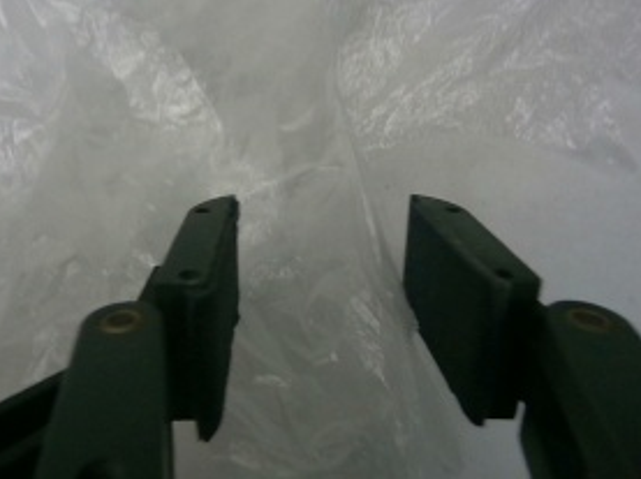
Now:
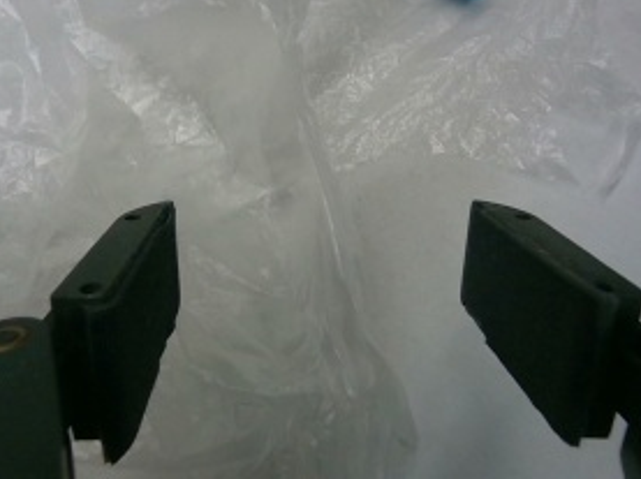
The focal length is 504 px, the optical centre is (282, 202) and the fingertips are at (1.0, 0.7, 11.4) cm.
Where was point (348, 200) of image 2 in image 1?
[374, 188]
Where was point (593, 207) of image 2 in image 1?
out of view
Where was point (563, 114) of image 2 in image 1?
[622, 85]
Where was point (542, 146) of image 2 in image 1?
[597, 124]
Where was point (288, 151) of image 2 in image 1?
[308, 130]
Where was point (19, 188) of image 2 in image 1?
out of view
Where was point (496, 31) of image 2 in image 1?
out of view
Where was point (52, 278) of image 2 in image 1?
[36, 280]
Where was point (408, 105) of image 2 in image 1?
[445, 73]
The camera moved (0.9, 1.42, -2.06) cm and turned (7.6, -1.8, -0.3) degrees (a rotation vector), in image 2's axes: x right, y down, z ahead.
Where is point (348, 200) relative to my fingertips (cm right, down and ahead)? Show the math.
Match in image 1: (374, 188)
Lens distortion: small
Without the rotation = (374, 188) rotated by (-7.6, 1.8, 0.3) degrees = (391, 256)
Parallax in y = 256 − 200 = 56 px
Pixels from centre = 256 − 202 = 54 px
Depth = (focal length × move down − pixels from centre × move ahead) / parallax = (504 × 1.42 − 54 × (-2.06)) / 56 = (715.68 − (-111.24)) / 56 = 826.92 / 56 = 14.8 cm
Right of the camera = (x − centre x) × depth / focal length = (348 − 282) × 14.8 / 504 = 1.9 cm
Down from the camera = (y − centre y) × depth / focal length = (200 − 202) × 14.8 / 504 = -0.1 cm
Offset = (right, down, depth) − fingertips = (1.9, -0.1, 14.8) − (1.0, 0.7, 11.4) = (0.9, -0.8, 3.4) cm
Between the fingers? no
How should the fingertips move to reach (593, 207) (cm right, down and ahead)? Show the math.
Match in image 1: out of view, so can't triangulate
Depth by eye ≈ 14.6 cm
Right of the camera = (x − centre x) × depth / focal length = (593 − 282) × 14.6 / 504 = 9.0 cm
Down from the camera = (y − centre y) × depth / focal length = (207 − 202) × 14.6 / 504 = 0.1 cm
Offset = (right, down, depth) − fingertips = (9.0, 0.1, 14.6) − (1.0, 0.7, 11.4) = (8.0, -0.6, 3.2) cm
Between the fingers? no
